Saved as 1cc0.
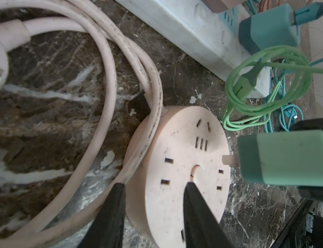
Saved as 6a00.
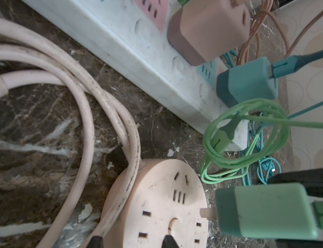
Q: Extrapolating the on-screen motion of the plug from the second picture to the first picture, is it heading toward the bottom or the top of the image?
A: the top
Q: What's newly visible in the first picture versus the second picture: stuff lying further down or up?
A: down
